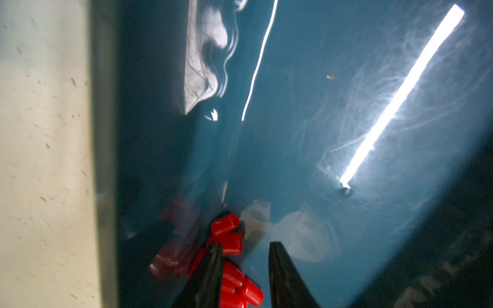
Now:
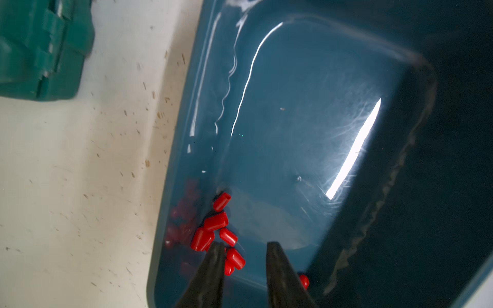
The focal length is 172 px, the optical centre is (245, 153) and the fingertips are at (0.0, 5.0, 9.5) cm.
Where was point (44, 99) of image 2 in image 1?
out of view
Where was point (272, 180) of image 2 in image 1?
[306, 192]
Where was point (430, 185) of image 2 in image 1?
out of view
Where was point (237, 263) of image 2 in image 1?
[252, 299]
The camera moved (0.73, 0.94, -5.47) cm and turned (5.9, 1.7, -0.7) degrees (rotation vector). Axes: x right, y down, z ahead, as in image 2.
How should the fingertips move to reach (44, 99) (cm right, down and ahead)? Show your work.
In image 1: out of view, so can't triangulate
Depth ≈ 13.1 cm
Right of the camera ≈ -15.4 cm
Down from the camera ≈ -3.8 cm
Offset = (right, down, depth) − fingertips = (-15.4, -3.8, 13.1) − (0.0, 5.0, 9.5) = (-15.4, -8.8, 3.6) cm
Would closing now pinch that exact spot? no
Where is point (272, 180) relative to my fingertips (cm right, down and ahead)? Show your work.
In image 1: (306, 192)
Lens distortion: small
Corrected for the turn = (306, 192) rotated by (-5.9, -1.7, 0.7) degrees = (301, 211)
Shift in y = 211 − 180 = 31 px
Pixels from centre = 211 − 153 = 58 px
Depth = (focal length × move down − pixels from centre × move ahead) ÷ shift = (172 × 0.94 − 58 × (-5.47)) ÷ 31 = (161.68 − (-317.26)) ÷ 31 = 478.94 ÷ 31 = 15.4 cm
Right of the camera = (x − centre x) × depth ÷ focal length = (272 − 245) × 15.4 ÷ 172 = 2.4 cm
Down from the camera = (y − centre y) × depth ÷ focal length = (180 − 153) × 15.4 ÷ 172 = 2.4 cm
Offset = (right, down, depth) − fingertips = (2.4, 2.4, 15.4) − (0.0, 5.0, 9.5) = (2.4, -2.6, 5.9) cm
Would closing now pinch that exact spot? no
